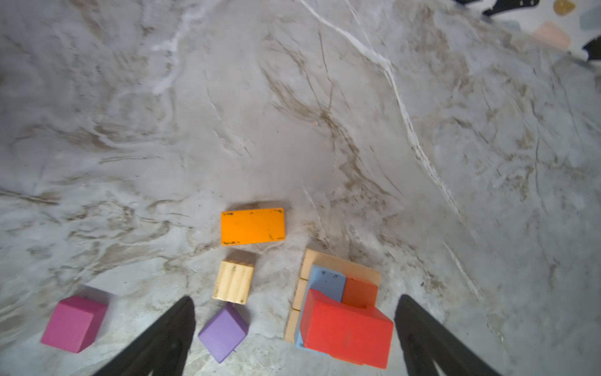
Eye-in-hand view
In the approach direction, what's the distance between the fingertips and the orange block near (247, 226)? Report lengths in cm.
The orange block near (247, 226) is 9.7 cm ahead.
Is the magenta cube near (78, 315) to the gripper's left or to its right?
Left, that's it.
From the tips of the fingers, how far forward along the approach axis is the tan wood block near (351, 269)? Report lengths in cm.
8.2 cm forward.
side-to-side offset of the tan wood block near (351, 269) from fingertips
Report lengths in cm.
For the tan wood block near (351, 269): 5.4 cm right.
Work out how far left or right the orange block near (247, 226) is from the claw. Report lengths in cm.
It comes to 4.2 cm left.
Is the gripper to the left of the red block near (343, 331) in the image?
yes
Tell me how far into the scene the red block near (343, 331) sits, measured from the camera. Report lengths in cm.
Approximately 14.3 cm.
I want to know how far the magenta cube near (78, 315) is from the camera. Report lengths in cm.
Roughly 16.9 cm.
